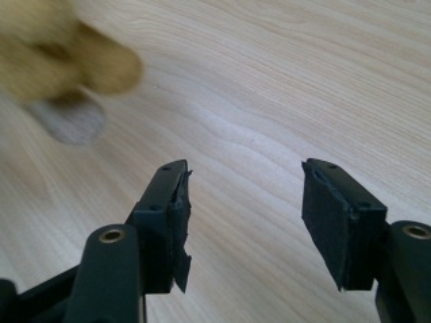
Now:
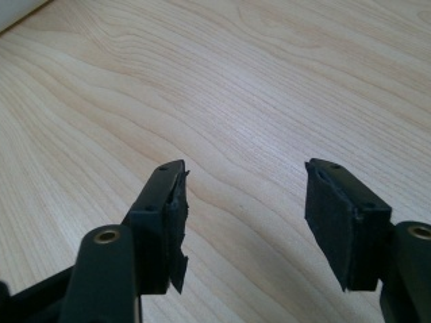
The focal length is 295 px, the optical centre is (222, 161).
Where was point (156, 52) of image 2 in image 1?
[168, 31]
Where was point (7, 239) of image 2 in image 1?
[57, 181]
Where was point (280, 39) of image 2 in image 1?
[272, 17]
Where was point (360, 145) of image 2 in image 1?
[340, 90]
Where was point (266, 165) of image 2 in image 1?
[269, 109]
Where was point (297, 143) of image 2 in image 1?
[292, 93]
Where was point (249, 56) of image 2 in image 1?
[247, 31]
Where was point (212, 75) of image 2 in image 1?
[219, 46]
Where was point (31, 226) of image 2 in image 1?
[77, 169]
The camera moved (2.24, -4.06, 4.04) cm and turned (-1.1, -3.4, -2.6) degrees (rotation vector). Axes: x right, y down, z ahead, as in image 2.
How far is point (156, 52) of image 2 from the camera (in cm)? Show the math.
In image 1: (168, 31)
Lens distortion: small
With the camera's turn undone = (168, 31) rotated by (1.1, 3.4, 2.6) degrees = (192, 23)
Shift in x = 192 - 156 = 36 px
Pixels from centre = 192 - 222 = -30 px
Depth = (focal length · move right - pixels from centre · move ahead) / shift = (295 · 2.24 - (-30) · 4.04) / 36 = (660.8 - (-121.2)) / 36 = 782 / 36 = 21.7 cm
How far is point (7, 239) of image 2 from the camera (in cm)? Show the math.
In image 1: (57, 181)
Lens distortion: small
With the camera's turn undone = (57, 181) rotated by (1.1, 3.4, 2.6) degrees = (79, 168)
Shift in x = 79 - 7 = 72 px
Pixels from centre = 79 - 222 = -143 px
Depth = (focal length · move right - pixels from centre · move ahead) / shift = (295 · 2.24 - (-143) · 4.04) / 72 = (660.8 - (-577.72)) / 72 = 1238.52 / 72 = 17.2 cm
